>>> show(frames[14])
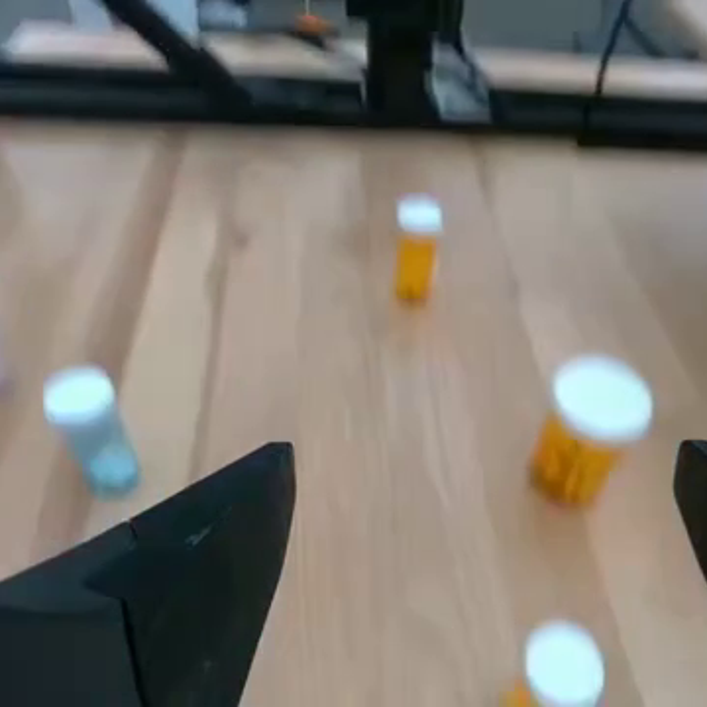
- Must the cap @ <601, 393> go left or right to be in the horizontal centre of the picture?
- left
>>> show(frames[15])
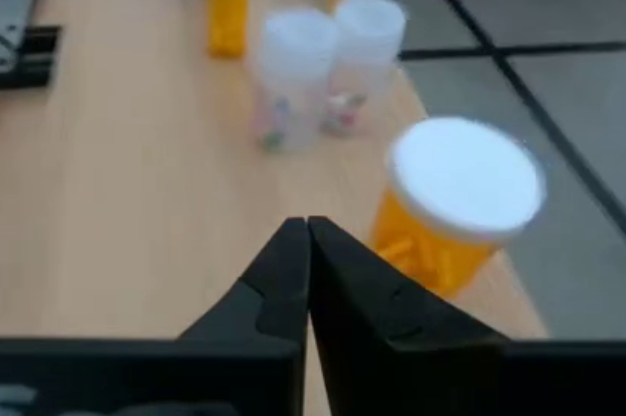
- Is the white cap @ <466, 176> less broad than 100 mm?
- yes
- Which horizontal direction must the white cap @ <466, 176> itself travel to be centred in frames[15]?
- left
